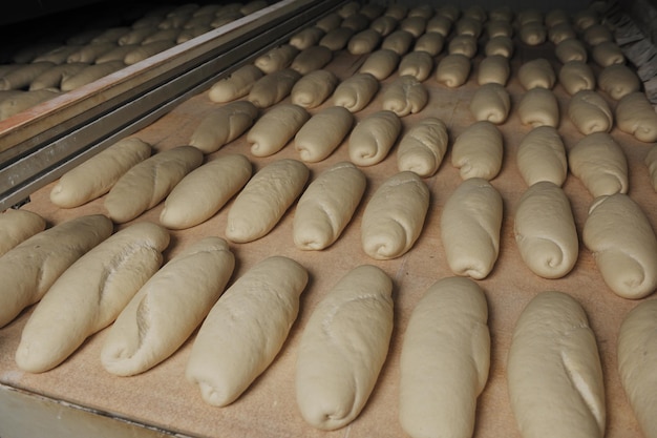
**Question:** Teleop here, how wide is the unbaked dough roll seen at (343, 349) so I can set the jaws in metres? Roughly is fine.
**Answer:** 0.08 m

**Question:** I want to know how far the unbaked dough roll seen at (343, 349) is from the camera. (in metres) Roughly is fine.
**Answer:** 0.67 m

